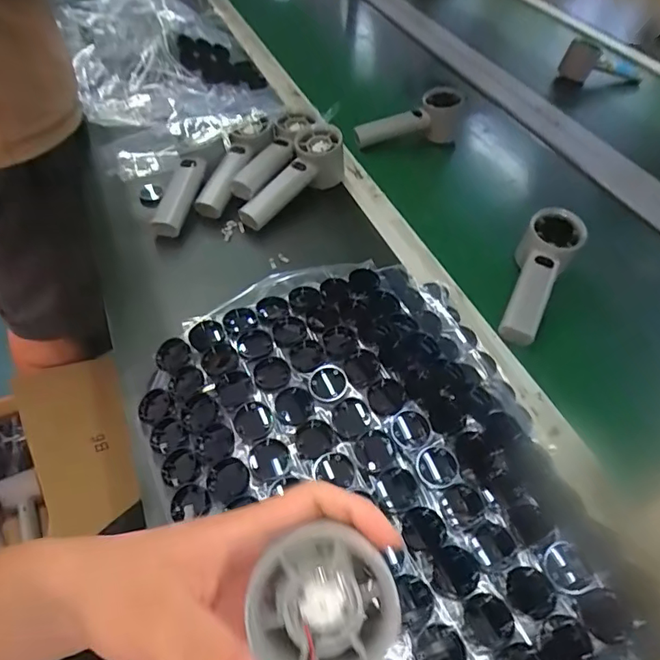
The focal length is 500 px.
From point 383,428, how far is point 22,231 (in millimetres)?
600

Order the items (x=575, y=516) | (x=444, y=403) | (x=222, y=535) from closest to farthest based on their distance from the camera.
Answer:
(x=222, y=535)
(x=575, y=516)
(x=444, y=403)

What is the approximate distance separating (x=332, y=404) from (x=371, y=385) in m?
0.036

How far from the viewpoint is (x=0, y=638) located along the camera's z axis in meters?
0.244

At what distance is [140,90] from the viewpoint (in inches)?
32.32

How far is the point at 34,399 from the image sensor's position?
3.137 feet

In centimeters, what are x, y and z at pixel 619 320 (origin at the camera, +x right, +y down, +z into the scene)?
(66.1, -2.1, 114.7)

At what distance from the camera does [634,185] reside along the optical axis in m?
0.971

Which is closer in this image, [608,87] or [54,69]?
[54,69]

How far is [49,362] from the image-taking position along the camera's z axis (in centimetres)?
91.6

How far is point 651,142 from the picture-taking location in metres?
1.008

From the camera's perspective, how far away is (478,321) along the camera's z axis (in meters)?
0.504

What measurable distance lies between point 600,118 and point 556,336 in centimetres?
48.3

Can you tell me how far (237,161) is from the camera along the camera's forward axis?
60.8 cm

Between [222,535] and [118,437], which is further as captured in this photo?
[118,437]

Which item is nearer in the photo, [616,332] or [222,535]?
[222,535]

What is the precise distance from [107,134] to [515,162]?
25.24 inches

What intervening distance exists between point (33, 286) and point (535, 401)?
727mm

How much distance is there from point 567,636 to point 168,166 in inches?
25.53

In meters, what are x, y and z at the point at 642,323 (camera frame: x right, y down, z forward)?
(0.704, -0.014, 1.131)

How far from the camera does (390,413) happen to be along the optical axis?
0.384 m

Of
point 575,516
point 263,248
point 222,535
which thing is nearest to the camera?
point 222,535

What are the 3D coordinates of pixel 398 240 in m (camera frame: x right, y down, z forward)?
(0.079, -0.104, 0.587)
